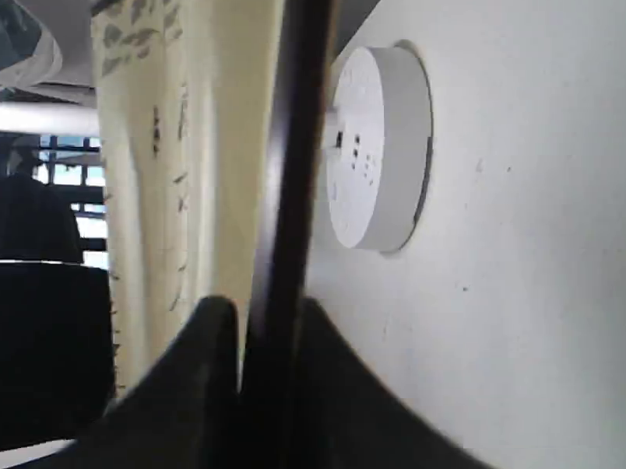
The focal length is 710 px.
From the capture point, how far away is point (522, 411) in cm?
33.3

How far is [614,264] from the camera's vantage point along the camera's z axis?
0.261 metres

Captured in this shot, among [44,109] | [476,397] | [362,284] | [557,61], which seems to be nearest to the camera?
[557,61]

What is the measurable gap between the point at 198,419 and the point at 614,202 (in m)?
0.219

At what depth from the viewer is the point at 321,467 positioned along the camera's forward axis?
0.070 m

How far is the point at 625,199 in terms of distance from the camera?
253 mm

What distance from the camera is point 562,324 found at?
298 mm

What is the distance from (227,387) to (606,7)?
23.7 centimetres

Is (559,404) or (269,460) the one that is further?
(559,404)

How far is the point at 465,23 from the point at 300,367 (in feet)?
1.127

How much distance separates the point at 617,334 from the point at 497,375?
4.09 inches

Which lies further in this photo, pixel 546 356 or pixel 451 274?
pixel 451 274

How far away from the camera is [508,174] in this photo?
34.3 cm

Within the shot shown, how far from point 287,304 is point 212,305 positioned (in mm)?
22

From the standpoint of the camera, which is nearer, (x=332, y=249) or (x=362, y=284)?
(x=362, y=284)

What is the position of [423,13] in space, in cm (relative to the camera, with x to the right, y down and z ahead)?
(7.2, -14.4, 46.1)

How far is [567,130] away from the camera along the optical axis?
0.290 metres

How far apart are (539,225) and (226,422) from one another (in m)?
0.260

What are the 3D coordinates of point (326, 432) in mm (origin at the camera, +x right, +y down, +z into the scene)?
(1, 21, 76)

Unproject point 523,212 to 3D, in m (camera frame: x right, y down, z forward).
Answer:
(0.094, -0.010, 0.329)

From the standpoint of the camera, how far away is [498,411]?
1.163 ft

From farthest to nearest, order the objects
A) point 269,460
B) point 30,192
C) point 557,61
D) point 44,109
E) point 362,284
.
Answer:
1. point 30,192
2. point 362,284
3. point 44,109
4. point 557,61
5. point 269,460

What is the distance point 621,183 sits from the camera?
0.837ft
